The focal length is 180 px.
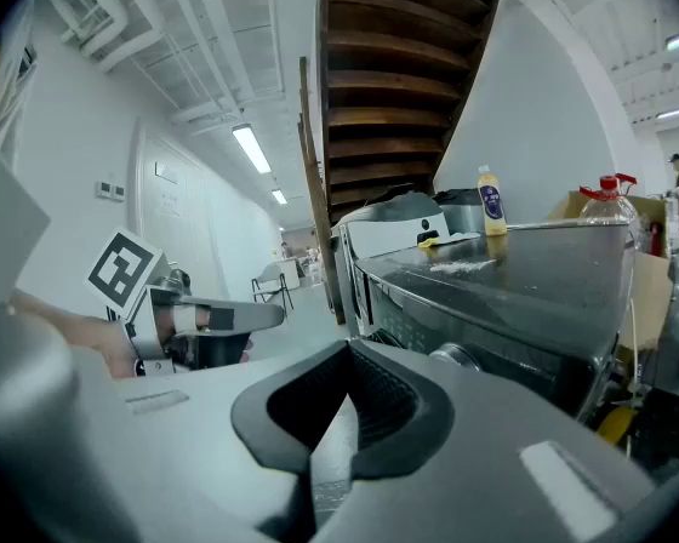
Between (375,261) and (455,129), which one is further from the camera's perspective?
(455,129)

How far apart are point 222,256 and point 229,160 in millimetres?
1578

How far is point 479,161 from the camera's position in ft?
3.344

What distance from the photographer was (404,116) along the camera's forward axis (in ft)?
3.466

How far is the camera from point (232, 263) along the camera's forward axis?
2168mm

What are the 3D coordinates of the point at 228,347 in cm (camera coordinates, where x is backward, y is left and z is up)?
(-17.1, 11.4, -7.9)

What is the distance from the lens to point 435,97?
896 millimetres

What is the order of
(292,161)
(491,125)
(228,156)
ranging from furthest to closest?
(292,161), (228,156), (491,125)

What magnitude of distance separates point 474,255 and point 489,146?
51.47 inches

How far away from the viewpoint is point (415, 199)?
0.754m

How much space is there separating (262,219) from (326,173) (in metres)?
2.781

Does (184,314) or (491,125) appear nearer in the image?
(184,314)

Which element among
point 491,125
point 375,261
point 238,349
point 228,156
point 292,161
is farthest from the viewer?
point 292,161

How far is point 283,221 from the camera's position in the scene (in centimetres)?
382.6

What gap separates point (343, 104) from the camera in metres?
0.958

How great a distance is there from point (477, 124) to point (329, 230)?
62.15 inches

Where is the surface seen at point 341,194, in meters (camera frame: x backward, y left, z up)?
(-1.660, -0.012, 0.735)

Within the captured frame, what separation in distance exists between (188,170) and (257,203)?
223.9cm

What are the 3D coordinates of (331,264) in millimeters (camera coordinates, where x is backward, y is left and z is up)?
(-1813, 79, 65)

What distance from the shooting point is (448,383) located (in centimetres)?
6.0

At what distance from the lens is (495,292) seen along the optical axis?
0.476ft

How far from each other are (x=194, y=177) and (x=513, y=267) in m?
2.340
